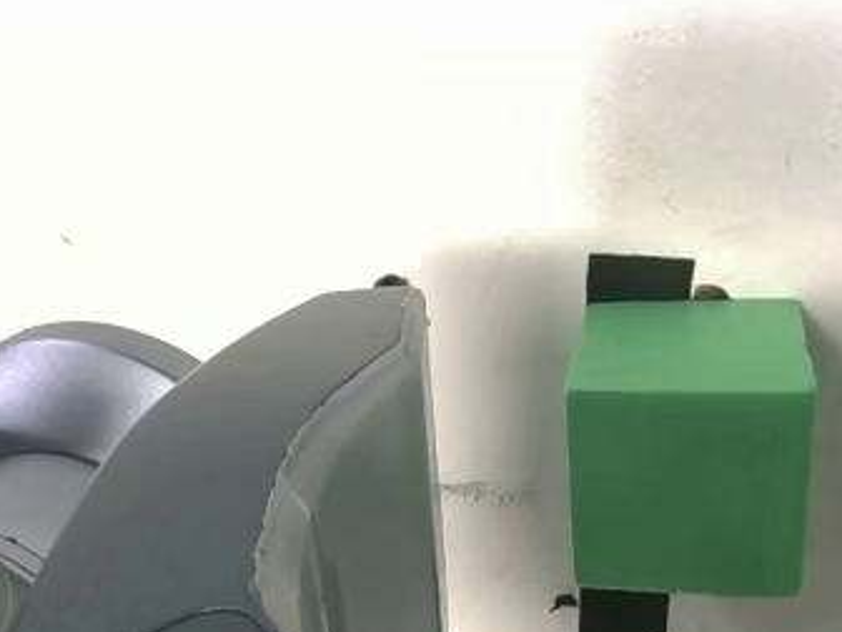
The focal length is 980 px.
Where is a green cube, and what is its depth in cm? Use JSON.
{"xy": [690, 397], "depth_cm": 15.7}
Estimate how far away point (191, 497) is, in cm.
8.6
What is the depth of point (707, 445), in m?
0.16
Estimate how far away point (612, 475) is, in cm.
16.6
